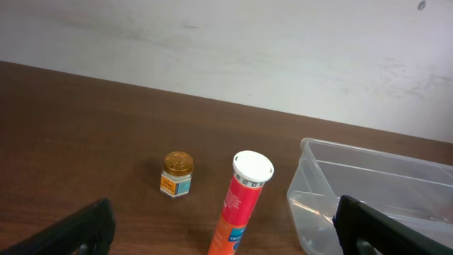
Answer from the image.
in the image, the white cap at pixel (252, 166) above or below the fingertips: above
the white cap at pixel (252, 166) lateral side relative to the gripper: right
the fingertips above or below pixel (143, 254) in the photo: above
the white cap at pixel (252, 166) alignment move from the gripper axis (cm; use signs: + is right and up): 2.1, -3.4
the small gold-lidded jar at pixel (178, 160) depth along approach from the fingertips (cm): 18.0
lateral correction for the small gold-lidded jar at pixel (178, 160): left
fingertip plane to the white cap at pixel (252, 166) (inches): 3.1
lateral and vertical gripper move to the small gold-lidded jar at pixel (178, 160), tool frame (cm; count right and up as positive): -6.3, -9.8
